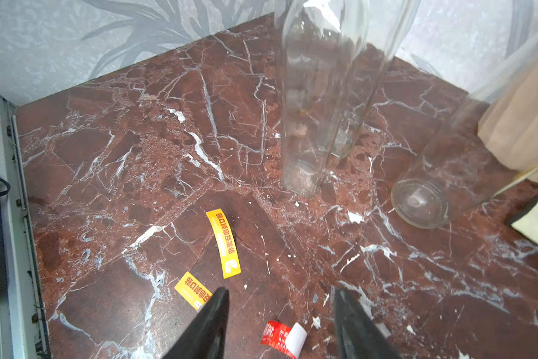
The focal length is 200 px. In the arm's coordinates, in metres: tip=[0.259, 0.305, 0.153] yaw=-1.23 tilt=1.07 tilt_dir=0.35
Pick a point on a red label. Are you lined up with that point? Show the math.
Red label: pixel (276, 332)
Going straight down, the gripper lands at: (282, 315)
Gap right in the image ≈ -0.007 m
Gap up in the image ≈ -0.013 m
Image right, in the arm's axes = (cos(yaw), sin(yaw)) = (cos(-1.23), sin(-1.23)) = (0.334, -0.942)
Image up, in the arm's axes = (-sin(yaw), cos(yaw)) = (0.942, 0.334)
Move = gap right × image right + gap up × image up = -0.007 × (0.334, -0.942) + (-0.013) × (0.942, 0.334) = (-0.015, 0.002) m
Goal = tip + move = (0.259, 0.305) + (-0.015, 0.002) = (0.244, 0.307) m
Distance to move = √((-0.015)² + 0.002²) = 0.015 m
Lined up (within 0.02 m)? 0.015 < 0.02, so yes
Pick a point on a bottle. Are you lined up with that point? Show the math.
Bottle: pixel (323, 34)
Going straight down, the gripper lands at: (282, 315)
Gap right in the image ≈ 0.027 m
Gap up in the image ≈ 0.136 m
Image right, in the arm's axes = (cos(yaw), sin(yaw)) = (cos(-1.23), sin(-1.23)) = (0.334, -0.942)
Image up, in the arm's axes = (-sin(yaw), cos(yaw)) = (0.942, 0.334)
Move = gap right × image right + gap up × image up = 0.027 × (0.334, -0.942) + 0.136 × (0.942, 0.334) = (0.137, 0.020) m
Goal = tip + move = (0.259, 0.305) + (0.137, 0.020) = (0.396, 0.325) m
Distance to move = √(0.137² + 0.020²) = 0.138 m
Lined up (within 0.02 m)? 0.138 ≥ 0.02, so no
